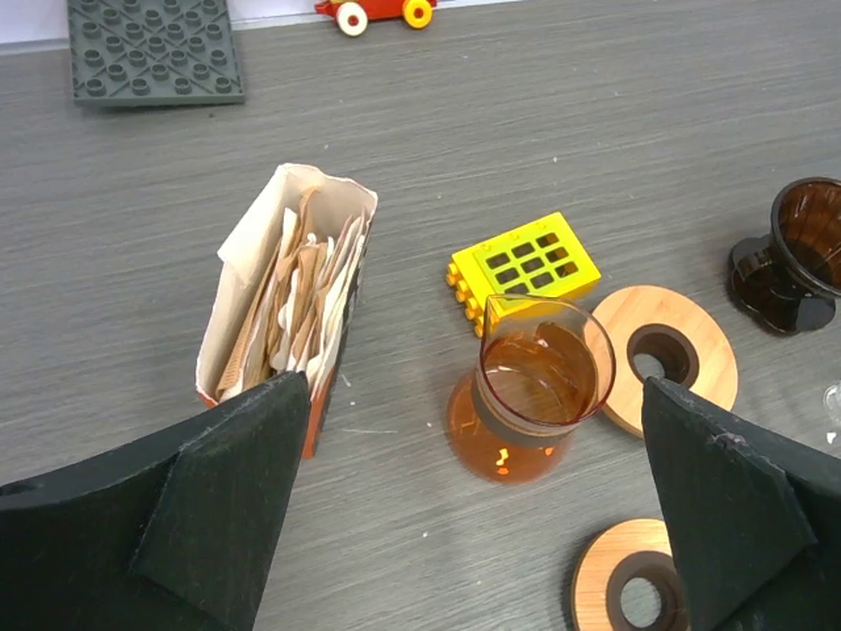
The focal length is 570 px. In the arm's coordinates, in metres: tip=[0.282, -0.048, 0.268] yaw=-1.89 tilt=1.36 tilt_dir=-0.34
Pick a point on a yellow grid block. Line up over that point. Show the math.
Yellow grid block: at (531, 262)
Spot straight below the gripper: (438, 524)
Error right in the picture ≈ 0.062 m
Error up in the picture ≈ 0.184 m
Picture right, in the arm's axes = (cos(yaw), sin(yaw)) = (cos(-1.89), sin(-1.89)) = (-0.314, -0.949)
Picture up, in the arm's axes = (-sin(yaw), cos(yaw)) = (0.949, -0.314)
Move = error right × picture right + error up × picture up = 0.062 × (-0.314, -0.949) + 0.184 × (0.949, -0.314) = (0.155, -0.117) m
Target = tip + move = (0.282, -0.048) + (0.155, -0.117) = (0.437, -0.165) m
Length of the move = √(0.155² + (-0.117)²) = 0.194 m
Lined up before the move (within 0.02 m)? 0.194 ≥ 0.02, so no
